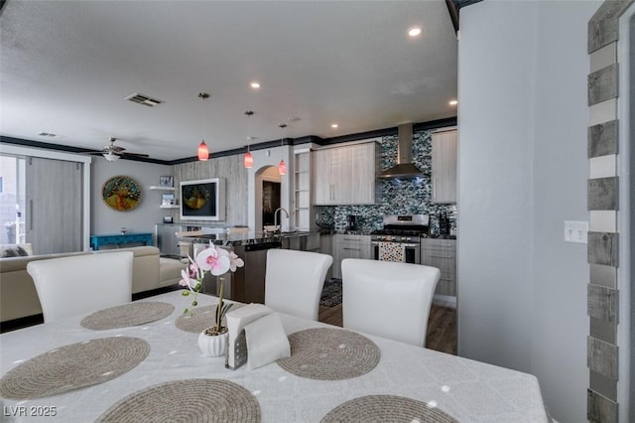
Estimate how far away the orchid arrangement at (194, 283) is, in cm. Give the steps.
Opposite edges: (212, 241), (189, 317)
True span ≈ 27.8 cm
Apparent span = sqrt((212 - 189)^2 + (317 - 241)^2) = 79 px
Focal length ≈ 290 px
Depth = focal length * true span / apparent span = 290 * 27.8 / 79 = 102.1 cm
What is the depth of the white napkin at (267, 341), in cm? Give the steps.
Opposite edges: (247, 357), (289, 342)
True span ≈ 14.8 cm
Apparent span = sqrt((289 - 247)^2 + (357 - 342)^2) = 45 px
Depth = focal length * true span / apparent span = 290 * 14.8 / 45 = 95.4 cm
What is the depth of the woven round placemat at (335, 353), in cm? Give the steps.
Opposite edges: (277, 361), (379, 361)
True span ≈ 35.7 cm
Apparent span = 379 - 277 = 102 px
Depth = focal length * true span / apparent span = 290 * 35.7 / 102 = 101.5 cm
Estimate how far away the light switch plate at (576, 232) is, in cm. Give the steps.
Opposite edges: (563, 230), (588, 230)
True span ≈ 12.2 cm
Apparent span = 588 - 563 = 25 px
Depth = focal length * true span / apparent span = 290 * 12.2 / 25 = 141.5 cm
